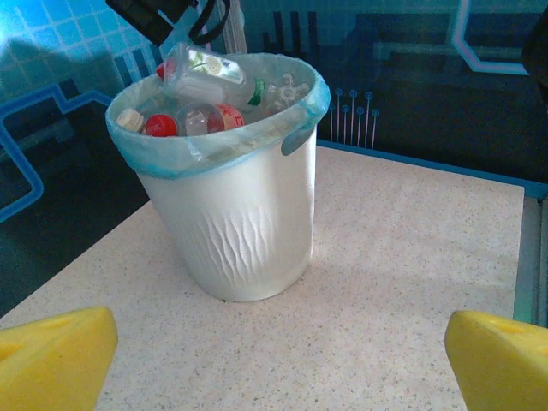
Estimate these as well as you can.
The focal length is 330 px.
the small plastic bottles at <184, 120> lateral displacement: 0.110 m left
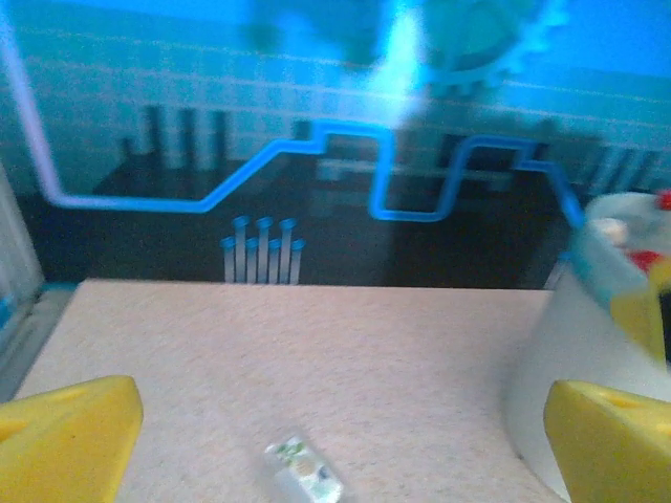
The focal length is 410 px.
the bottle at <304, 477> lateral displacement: 0.035 m left
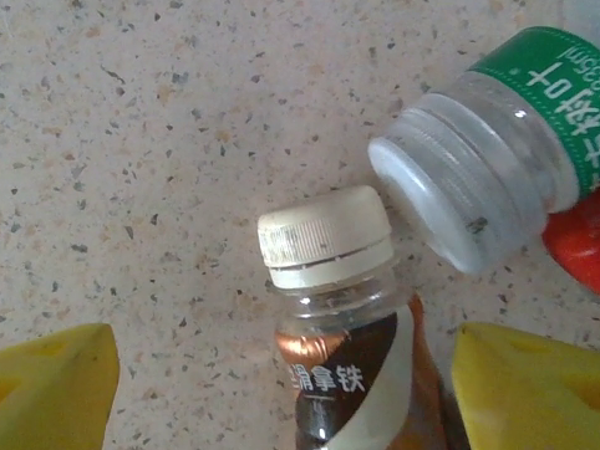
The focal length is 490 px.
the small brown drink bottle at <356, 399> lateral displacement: 0.016 m right
